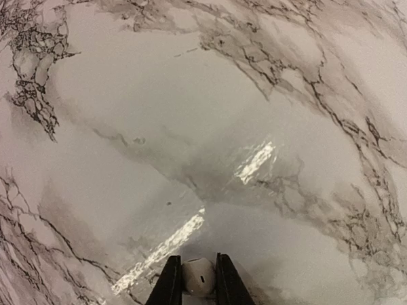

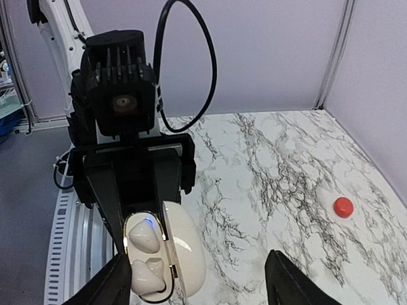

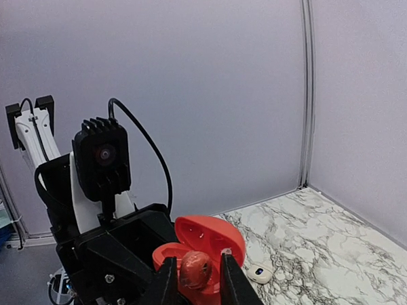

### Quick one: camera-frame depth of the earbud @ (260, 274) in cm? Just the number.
44.7

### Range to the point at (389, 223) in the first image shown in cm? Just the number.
9.3

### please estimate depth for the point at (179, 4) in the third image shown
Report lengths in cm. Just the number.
55.1

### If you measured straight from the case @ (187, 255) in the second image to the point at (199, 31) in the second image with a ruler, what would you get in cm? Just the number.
60.7

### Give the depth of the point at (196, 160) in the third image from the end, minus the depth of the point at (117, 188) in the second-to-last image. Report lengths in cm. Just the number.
-3.8

